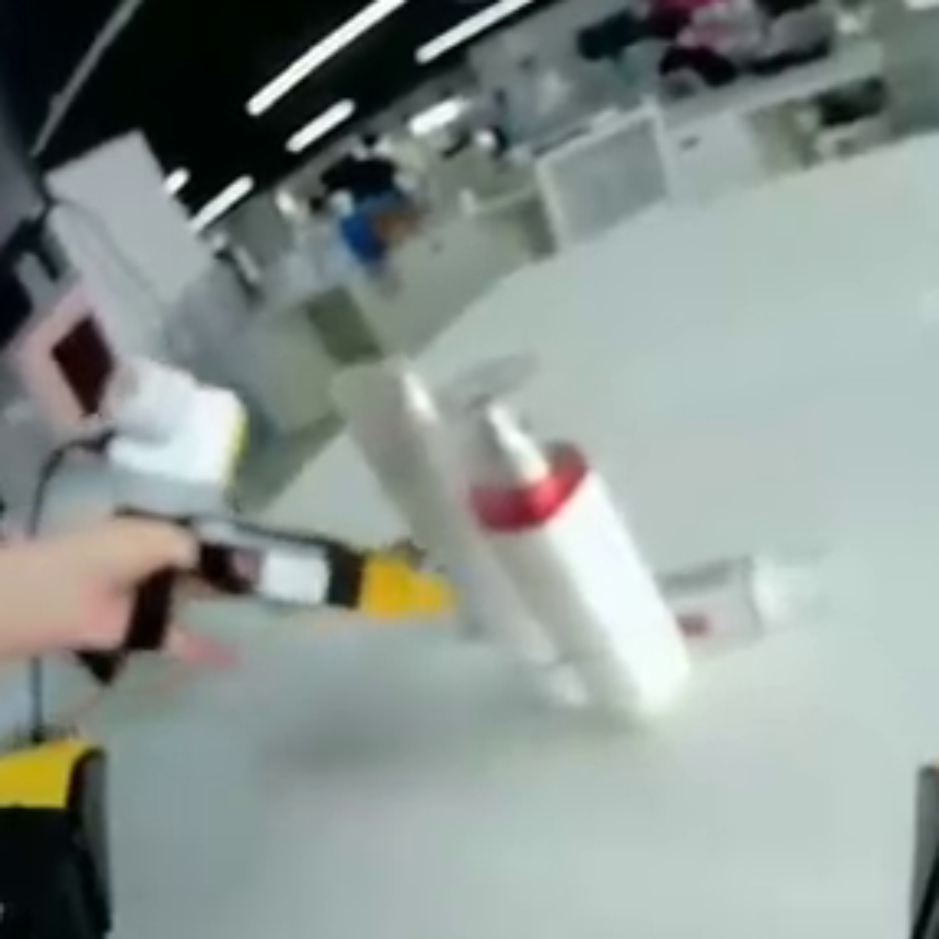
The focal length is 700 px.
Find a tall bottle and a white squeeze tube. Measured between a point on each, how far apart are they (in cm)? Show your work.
Tall bottle: at (556, 530), depth ≈ 23.9 cm
White squeeze tube: at (389, 412), depth ≈ 25.7 cm
Gap across the image ≈ 7.4 cm
Depth gap = 25.7 − 23.9 = 1.8 cm
Distance = √(gap across the image² + depth gap²) = √(7.4² + 1.8²) = 7.6 cm
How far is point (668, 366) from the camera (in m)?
0.591
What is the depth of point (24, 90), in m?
2.894
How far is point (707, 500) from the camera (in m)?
0.404
